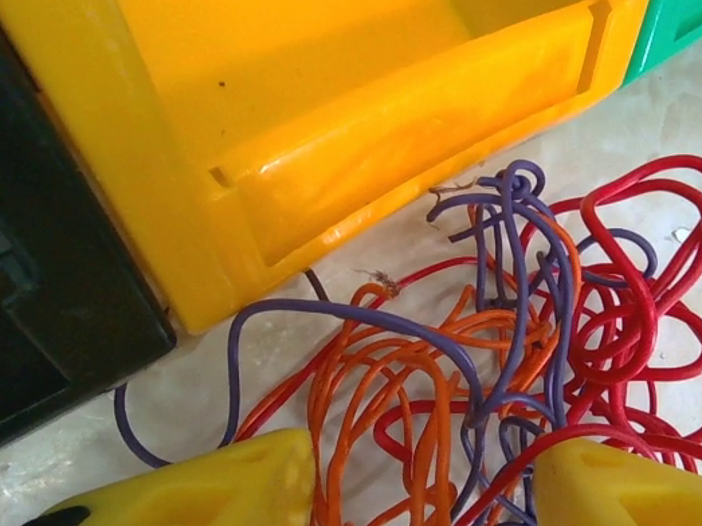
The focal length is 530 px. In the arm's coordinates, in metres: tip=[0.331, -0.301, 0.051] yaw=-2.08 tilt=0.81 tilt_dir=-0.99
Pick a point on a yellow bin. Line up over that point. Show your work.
Yellow bin: pixel (258, 95)
Going straight down, the gripper lands at: (367, 443)
Error right in the picture ≈ -0.030 m
Error up in the picture ≈ 0.079 m
Picture right, in the arm's axes = (cos(yaw), sin(yaw)) = (cos(-2.08), sin(-2.08)) = (-0.487, -0.873)
Picture up, in the arm's axes = (-sin(yaw), cos(yaw)) = (0.873, -0.487)
Move = error right * picture right + error up * picture up = -0.030 * (-0.487, -0.873) + 0.079 * (0.873, -0.487) = (0.084, -0.012) m
Target = tip + move = (0.331, -0.301) + (0.084, -0.012) = (0.415, -0.313) m
Distance to move = sqrt(0.084^2 + (-0.012)^2) = 0.085 m
Lined up to begin with (within 0.02 m)? 0.085 >= 0.02, so no
